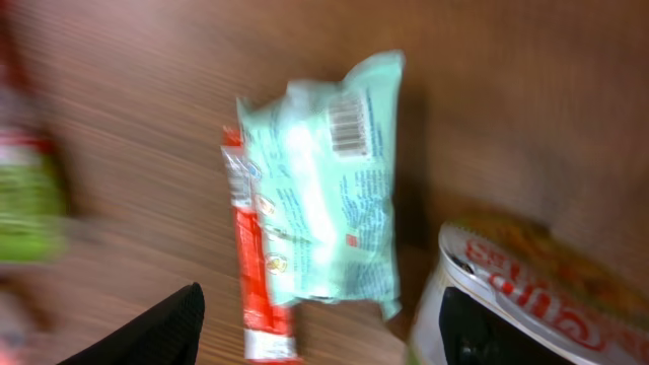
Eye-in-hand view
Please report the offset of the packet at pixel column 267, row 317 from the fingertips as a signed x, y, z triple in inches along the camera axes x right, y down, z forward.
[-1.3, 1.9, 4.2]
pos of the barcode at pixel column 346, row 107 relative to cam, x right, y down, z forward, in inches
[0.4, -1.2, 5.2]
